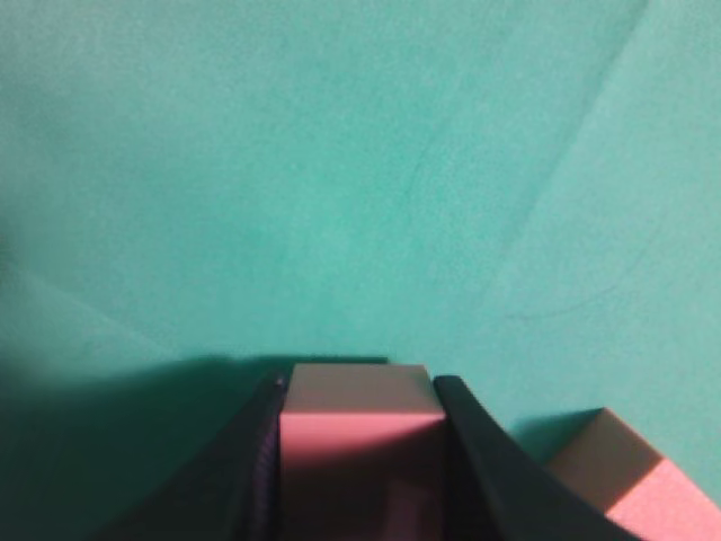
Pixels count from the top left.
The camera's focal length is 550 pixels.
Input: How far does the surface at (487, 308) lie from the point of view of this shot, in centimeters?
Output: 13.9
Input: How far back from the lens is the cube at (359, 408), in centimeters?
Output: 10.4
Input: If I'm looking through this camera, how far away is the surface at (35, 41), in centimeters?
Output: 13.9
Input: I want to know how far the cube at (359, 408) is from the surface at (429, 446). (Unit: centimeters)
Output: 1.5
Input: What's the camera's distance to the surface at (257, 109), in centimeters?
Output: 13.7
